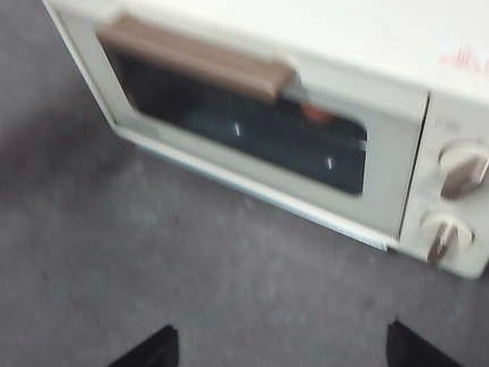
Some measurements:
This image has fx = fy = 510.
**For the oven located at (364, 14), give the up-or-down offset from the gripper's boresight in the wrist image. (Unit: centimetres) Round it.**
Around 7 centimeters up, I think.

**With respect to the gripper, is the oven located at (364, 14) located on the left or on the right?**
Easy: right.

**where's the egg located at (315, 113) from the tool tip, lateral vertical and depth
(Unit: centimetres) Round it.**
Move 2 centimeters to the right, 1 centimeter up and 24 centimeters forward.

